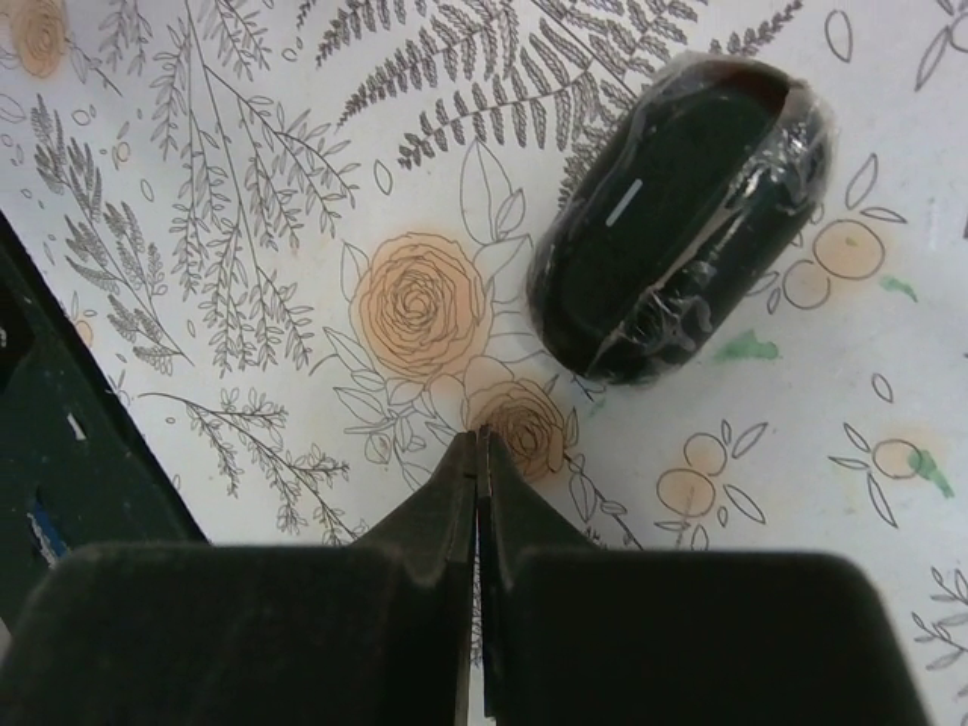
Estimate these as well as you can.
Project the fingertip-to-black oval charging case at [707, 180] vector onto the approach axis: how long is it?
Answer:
0.4 inches
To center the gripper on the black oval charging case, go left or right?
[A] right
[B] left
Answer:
A
